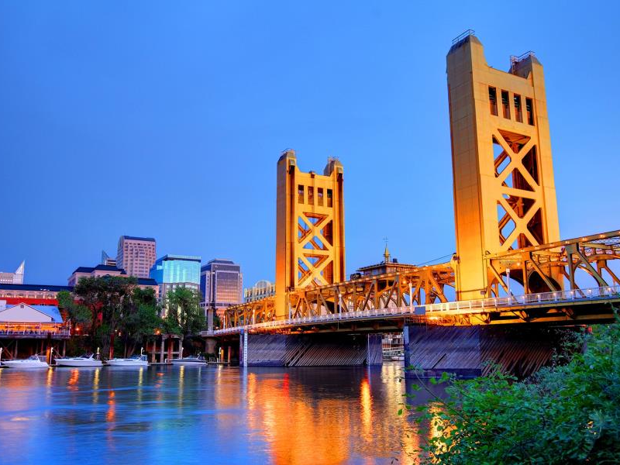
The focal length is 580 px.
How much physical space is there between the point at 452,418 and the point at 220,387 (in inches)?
1348

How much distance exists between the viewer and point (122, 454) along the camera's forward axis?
15.0 metres

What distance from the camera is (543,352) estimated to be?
4701cm

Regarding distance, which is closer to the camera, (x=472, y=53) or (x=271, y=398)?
(x=271, y=398)

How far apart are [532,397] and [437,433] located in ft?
33.8

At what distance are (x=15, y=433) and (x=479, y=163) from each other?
139 ft

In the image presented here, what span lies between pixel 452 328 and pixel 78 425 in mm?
31759

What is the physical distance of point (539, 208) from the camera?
5533 cm

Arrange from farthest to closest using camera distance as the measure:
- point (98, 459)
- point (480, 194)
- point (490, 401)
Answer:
point (480, 194)
point (98, 459)
point (490, 401)

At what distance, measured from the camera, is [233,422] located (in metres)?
21.3

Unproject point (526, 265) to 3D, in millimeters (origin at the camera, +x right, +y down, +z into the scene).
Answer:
(17363, 2642, 46432)

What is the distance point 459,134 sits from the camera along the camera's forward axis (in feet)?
176

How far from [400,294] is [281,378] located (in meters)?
16.3

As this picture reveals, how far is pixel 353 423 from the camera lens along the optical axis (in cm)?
2075

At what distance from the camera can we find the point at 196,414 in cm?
2395

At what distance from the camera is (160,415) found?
23.2 metres

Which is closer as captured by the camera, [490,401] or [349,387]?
[490,401]

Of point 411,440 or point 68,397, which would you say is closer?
point 411,440

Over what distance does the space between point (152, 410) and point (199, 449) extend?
10276 millimetres

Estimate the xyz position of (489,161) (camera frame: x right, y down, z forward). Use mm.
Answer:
(16041, -6335, 51820)

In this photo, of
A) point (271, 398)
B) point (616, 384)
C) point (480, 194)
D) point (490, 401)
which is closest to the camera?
point (616, 384)

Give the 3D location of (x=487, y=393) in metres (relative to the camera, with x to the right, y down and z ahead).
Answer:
(2.26, 2.05, 7.37)

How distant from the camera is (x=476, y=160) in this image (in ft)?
169
